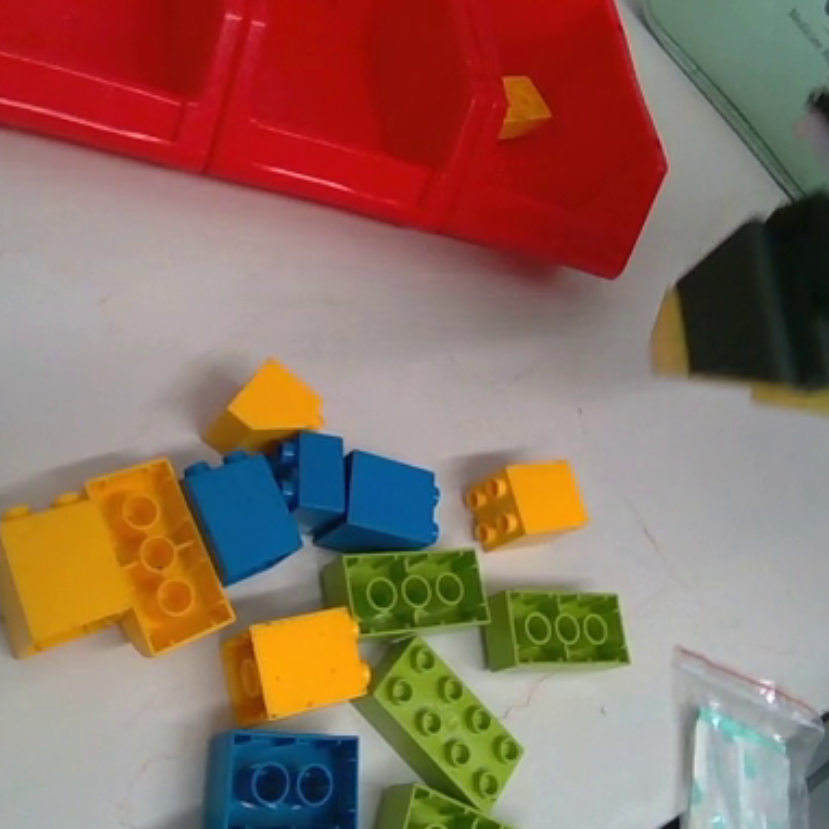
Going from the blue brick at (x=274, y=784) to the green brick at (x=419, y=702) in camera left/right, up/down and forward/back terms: 5.0 cm to the right, 1.4 cm up and 3.8 cm forward.
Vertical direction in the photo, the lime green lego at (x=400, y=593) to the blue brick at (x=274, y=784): down.
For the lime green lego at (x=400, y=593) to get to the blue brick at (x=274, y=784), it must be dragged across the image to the left.
